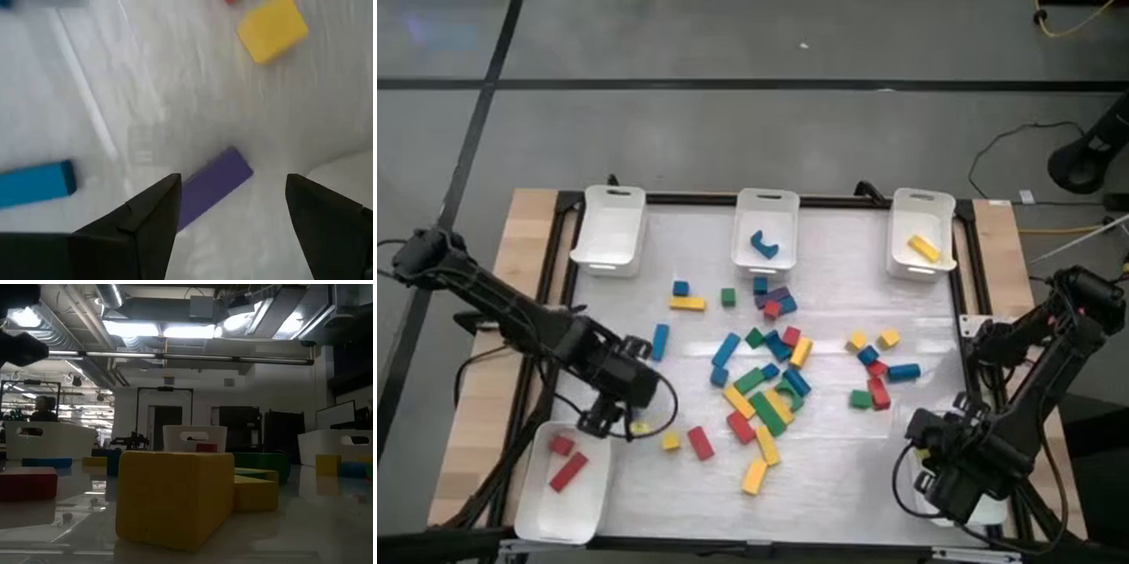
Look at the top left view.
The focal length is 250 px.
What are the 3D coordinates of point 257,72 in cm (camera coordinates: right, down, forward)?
(5.2, -4.9, 18.1)

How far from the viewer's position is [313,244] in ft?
0.262

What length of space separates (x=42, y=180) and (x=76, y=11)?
0.386ft

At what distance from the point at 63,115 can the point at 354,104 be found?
0.217 meters

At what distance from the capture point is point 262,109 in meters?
0.185

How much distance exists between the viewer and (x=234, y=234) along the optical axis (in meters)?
0.198

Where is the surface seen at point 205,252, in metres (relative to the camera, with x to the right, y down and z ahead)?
(0.015, 0.090, 0.200)

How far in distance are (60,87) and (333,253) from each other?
18.7cm

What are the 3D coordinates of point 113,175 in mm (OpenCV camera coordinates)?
(-54, 26, 192)

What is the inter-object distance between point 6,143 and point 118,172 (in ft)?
0.269

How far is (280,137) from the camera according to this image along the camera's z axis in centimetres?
18.7

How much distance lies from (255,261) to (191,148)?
10.8 cm

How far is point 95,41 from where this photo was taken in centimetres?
17.9

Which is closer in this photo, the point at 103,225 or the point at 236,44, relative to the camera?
the point at 103,225

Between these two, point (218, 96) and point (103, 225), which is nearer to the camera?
point (103, 225)

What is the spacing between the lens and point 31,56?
181mm

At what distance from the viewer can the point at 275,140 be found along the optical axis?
0.188 meters

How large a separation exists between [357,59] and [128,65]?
169mm

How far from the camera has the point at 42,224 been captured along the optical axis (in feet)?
0.647

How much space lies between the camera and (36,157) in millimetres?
190

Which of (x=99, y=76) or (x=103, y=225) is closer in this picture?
(x=103, y=225)
